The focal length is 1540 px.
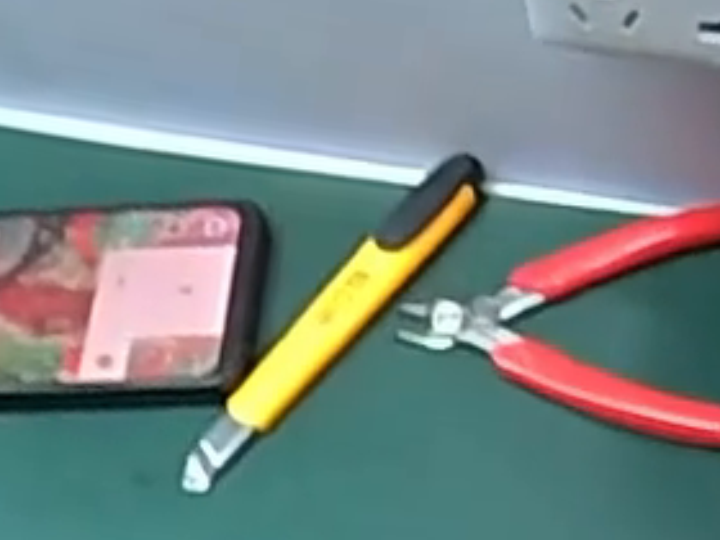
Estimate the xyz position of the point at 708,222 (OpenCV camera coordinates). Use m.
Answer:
(0.117, -0.016, 0.508)

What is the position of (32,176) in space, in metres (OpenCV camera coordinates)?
(-0.118, -0.034, 0.581)

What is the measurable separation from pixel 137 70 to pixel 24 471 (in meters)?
0.144

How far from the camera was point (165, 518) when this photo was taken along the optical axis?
0.500m

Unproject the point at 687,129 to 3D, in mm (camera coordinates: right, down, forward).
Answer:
(108, -47, 503)

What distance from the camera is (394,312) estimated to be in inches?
20.51

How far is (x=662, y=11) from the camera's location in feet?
1.282

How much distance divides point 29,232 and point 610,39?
0.799 ft

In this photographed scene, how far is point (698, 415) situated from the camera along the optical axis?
47.0cm

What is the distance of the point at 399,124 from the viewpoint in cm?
54.8

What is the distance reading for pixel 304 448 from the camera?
50.1 centimetres

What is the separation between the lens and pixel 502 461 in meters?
0.488

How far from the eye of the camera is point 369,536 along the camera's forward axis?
485 millimetres

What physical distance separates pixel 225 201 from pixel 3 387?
9.8cm

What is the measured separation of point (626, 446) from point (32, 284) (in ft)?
0.696

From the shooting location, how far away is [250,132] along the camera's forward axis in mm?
570

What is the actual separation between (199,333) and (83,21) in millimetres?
113
